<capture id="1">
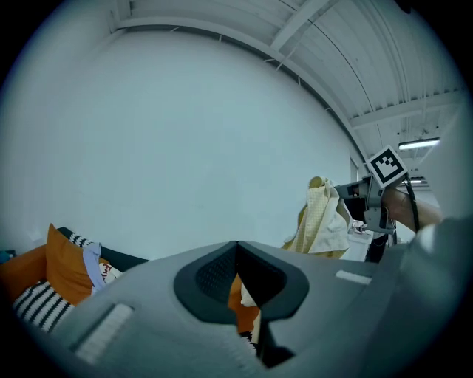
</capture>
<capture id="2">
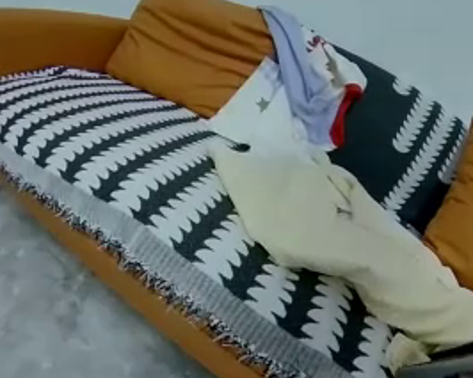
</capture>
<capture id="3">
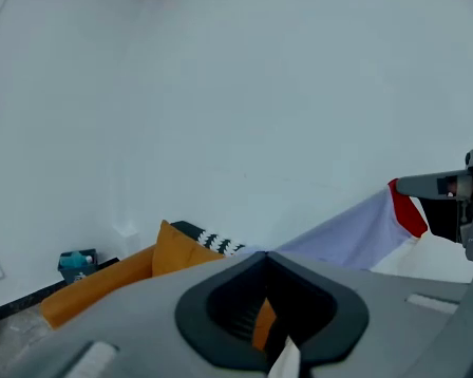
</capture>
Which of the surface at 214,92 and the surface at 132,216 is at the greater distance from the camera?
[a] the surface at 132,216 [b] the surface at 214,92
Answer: [a]
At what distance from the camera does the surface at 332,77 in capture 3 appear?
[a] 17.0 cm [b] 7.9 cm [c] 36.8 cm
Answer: [c]
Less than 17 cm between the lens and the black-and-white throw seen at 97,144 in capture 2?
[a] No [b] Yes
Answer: [a]
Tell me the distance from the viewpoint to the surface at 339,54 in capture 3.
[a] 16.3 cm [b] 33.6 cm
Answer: [b]
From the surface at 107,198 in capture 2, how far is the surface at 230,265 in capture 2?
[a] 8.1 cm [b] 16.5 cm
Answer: [b]
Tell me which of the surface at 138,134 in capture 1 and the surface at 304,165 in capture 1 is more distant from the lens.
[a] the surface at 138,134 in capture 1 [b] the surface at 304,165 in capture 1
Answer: [b]
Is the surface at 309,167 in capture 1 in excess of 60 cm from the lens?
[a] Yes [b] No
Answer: [a]
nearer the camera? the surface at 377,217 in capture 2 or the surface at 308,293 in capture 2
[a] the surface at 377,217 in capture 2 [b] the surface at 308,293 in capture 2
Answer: [b]
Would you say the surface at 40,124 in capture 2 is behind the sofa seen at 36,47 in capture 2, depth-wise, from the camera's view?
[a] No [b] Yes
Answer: [a]
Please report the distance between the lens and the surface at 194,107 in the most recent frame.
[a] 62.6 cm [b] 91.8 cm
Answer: [a]
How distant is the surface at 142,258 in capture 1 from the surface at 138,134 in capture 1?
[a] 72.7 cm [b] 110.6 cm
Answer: [a]
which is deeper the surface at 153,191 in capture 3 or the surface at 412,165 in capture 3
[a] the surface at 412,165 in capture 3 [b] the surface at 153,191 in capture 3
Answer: [b]
